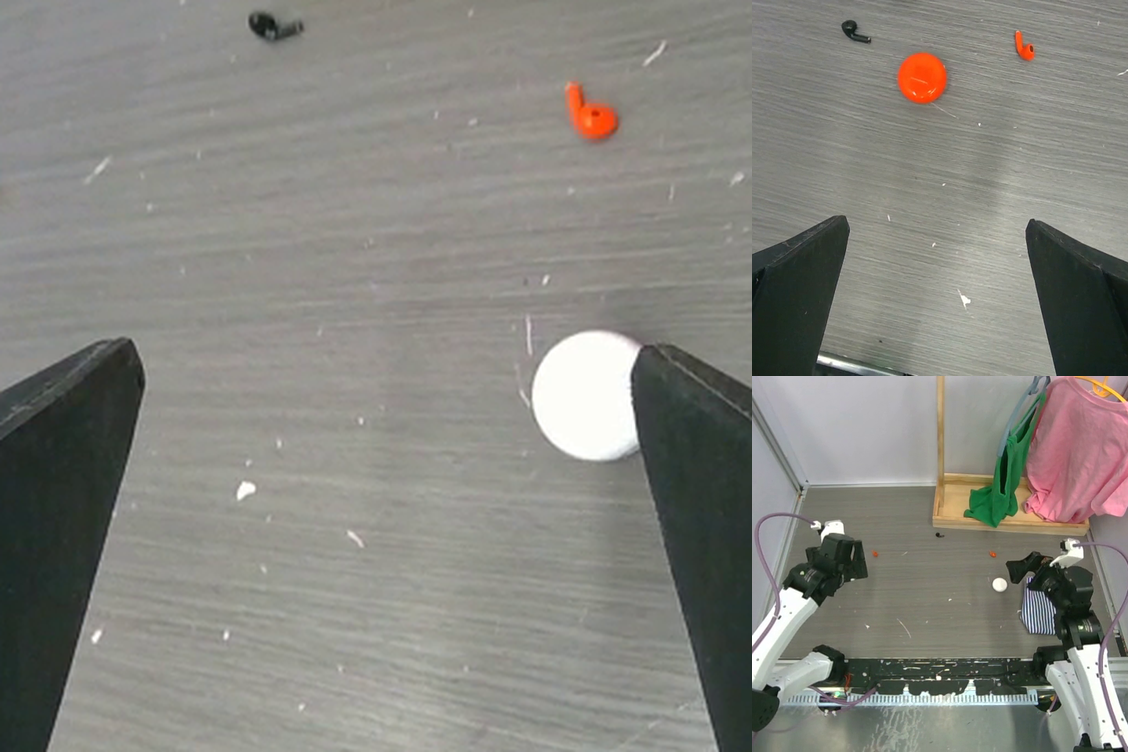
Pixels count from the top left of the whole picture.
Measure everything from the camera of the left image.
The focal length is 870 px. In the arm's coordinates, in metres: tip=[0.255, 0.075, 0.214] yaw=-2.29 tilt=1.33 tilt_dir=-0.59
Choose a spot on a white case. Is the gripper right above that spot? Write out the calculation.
White case: pixel (588, 394)
Going straight down, the gripper lands at: (654, 511)
Offset right in the image: about -0.016 m
Offset up in the image: about 0.043 m
Image right, in the arm's axes = (cos(yaw), sin(yaw)) = (cos(-2.29), sin(-2.29)) = (-0.659, -0.752)
Image up, in the arm's axes = (-sin(yaw), cos(yaw)) = (0.752, -0.659)
Move = offset right * image right + offset up * image up = -0.016 * (-0.659, -0.752) + 0.043 * (0.752, -0.659) = (0.043, -0.016) m
New position = tip + move = (0.255, 0.075) + (0.043, -0.016) = (0.298, 0.059) m
Length of the move = sqrt(0.043^2 + (-0.016)^2) = 0.046 m
Lined up (within 0.02 m)? 0.046 >= 0.02, so no
